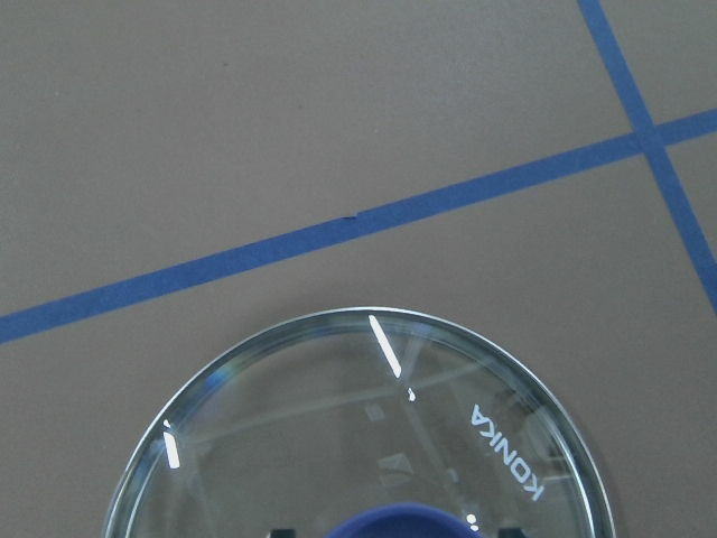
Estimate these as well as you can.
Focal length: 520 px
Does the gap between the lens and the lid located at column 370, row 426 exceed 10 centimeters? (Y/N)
Y
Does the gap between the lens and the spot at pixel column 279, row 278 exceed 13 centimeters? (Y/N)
Y
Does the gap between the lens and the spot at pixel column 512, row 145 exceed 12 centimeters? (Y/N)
Y
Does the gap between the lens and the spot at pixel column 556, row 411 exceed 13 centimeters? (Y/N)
Y
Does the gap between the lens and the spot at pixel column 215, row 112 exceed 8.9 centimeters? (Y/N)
Y
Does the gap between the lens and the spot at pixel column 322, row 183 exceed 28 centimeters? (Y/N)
N
